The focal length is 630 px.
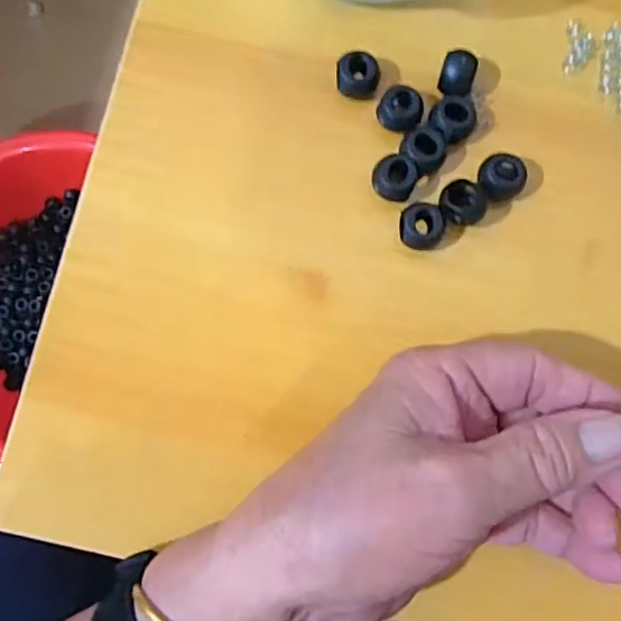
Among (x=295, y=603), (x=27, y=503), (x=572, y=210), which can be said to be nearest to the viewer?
(x=295, y=603)

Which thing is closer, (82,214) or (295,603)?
(295,603)

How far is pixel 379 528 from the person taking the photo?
0.155 metres

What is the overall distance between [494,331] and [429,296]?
0.088 feet

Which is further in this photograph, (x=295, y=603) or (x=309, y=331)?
(x=309, y=331)

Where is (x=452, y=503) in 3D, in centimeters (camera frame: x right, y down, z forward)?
(3.5, 4.8, 15.5)

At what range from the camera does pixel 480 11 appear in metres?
0.252

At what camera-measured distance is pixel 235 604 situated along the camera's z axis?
16.8cm

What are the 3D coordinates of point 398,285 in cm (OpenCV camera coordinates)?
(3.3, -0.9, 23.5)

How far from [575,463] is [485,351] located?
0.138 ft

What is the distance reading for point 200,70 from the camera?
249 millimetres

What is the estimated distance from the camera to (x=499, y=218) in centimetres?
23.9

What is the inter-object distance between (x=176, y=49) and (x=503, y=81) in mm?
131

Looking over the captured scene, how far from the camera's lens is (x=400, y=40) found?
25.1cm

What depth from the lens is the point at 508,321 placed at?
232 millimetres

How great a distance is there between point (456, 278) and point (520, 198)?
4.0 centimetres

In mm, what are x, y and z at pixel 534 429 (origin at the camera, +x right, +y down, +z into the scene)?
(60, 32, 169)

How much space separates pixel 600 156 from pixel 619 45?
4.7 centimetres

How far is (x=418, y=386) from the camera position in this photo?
18.1 cm

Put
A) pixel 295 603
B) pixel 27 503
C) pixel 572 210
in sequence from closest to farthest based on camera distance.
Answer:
pixel 295 603 < pixel 27 503 < pixel 572 210

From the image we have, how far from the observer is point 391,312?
0.233 metres

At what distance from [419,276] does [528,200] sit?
0.170 ft

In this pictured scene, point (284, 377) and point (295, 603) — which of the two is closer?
point (295, 603)
